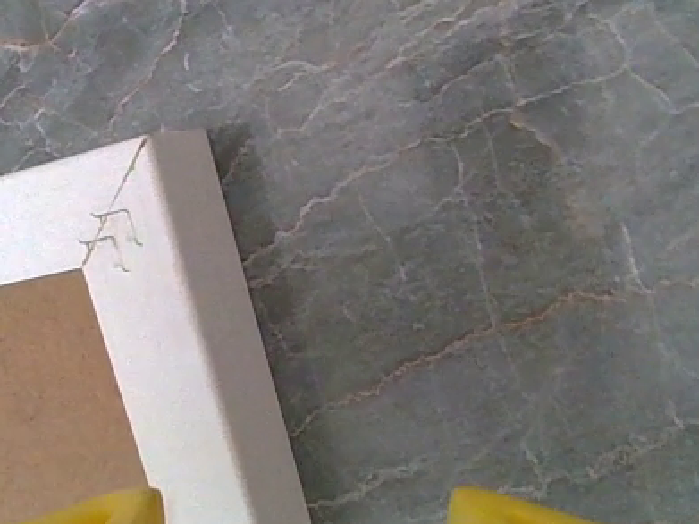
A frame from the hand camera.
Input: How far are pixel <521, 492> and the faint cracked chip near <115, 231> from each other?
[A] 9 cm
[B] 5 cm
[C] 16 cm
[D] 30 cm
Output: [A]
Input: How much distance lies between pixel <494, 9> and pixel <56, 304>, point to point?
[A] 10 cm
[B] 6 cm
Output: [A]
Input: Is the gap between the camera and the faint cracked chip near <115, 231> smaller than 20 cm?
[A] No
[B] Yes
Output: [B]
